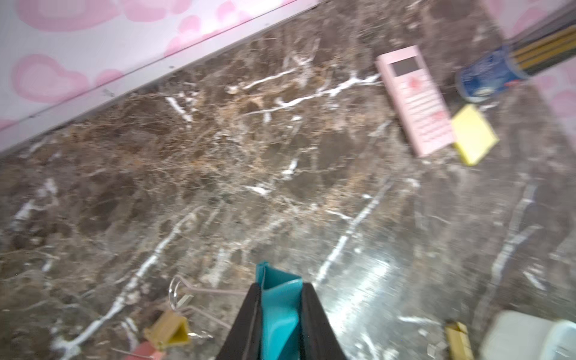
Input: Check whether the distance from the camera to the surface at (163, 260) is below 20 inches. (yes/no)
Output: Yes.
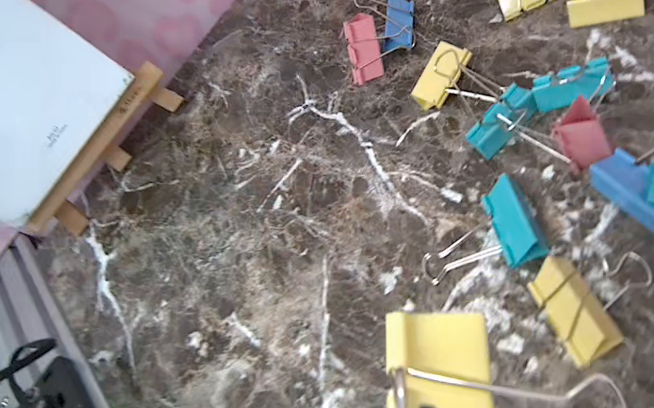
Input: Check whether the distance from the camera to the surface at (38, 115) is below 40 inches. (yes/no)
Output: Yes.
